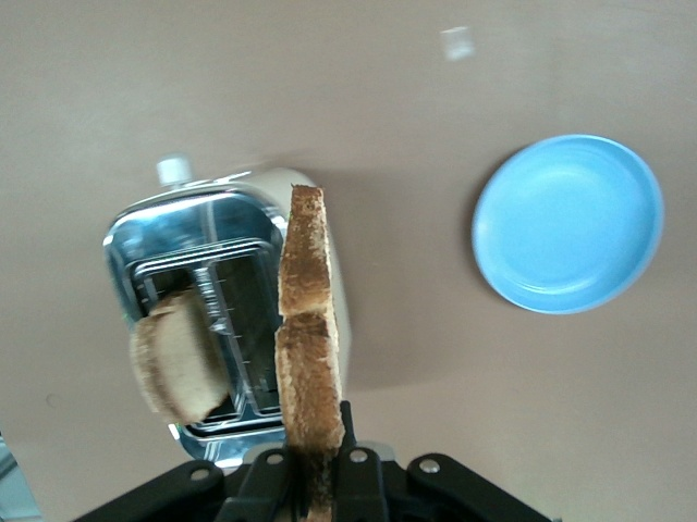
1. Compute the depth of pixel 481,194 in camera coordinates.
1) 0.72m
2) 1.69m
3) 1.11m
4) 0.47m
4
2. Pixel 284,28 — depth?
1) 0.43m
2) 0.71m
3) 0.26m
1
3. Let me know the depth of pixel 37,21.
1) 0.27m
2) 0.17m
3) 0.44m
3
4. Please determine whether pixel 561,486 is closer to the camera than pixel 169,372.
1) No
2) Yes
1
5. how far apart pixel 284,28 and pixel 37,21
1) 0.26m
2) 0.14m
1
6. Which has the larger depth value, pixel 234,505 or pixel 309,161?
1) pixel 234,505
2) pixel 309,161
2
